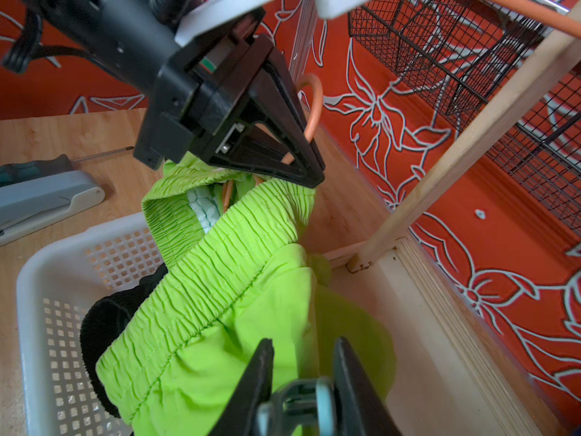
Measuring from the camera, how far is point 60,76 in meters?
0.515

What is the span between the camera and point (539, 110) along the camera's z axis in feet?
1.136

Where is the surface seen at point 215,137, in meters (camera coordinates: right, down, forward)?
(-0.042, -0.042, 0.139)

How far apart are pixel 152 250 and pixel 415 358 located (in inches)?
17.49

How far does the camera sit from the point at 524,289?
0.429m

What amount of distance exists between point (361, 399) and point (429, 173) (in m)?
0.279

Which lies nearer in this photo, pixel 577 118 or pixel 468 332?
pixel 577 118

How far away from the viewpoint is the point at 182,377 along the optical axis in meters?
0.153

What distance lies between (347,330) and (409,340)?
18.2 centimetres

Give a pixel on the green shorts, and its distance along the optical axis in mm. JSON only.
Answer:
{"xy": [226, 302], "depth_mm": 168}

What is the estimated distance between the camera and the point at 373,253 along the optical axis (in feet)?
1.376

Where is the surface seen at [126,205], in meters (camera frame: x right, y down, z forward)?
(-0.288, -0.021, 0.448)

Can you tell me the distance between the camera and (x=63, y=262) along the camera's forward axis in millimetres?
290

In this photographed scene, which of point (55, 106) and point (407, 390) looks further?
point (55, 106)

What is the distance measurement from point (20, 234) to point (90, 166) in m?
0.148

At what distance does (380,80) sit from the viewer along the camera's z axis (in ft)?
1.834

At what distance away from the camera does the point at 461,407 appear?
37.8 centimetres

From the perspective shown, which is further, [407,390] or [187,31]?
[407,390]

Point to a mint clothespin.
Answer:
(313, 400)
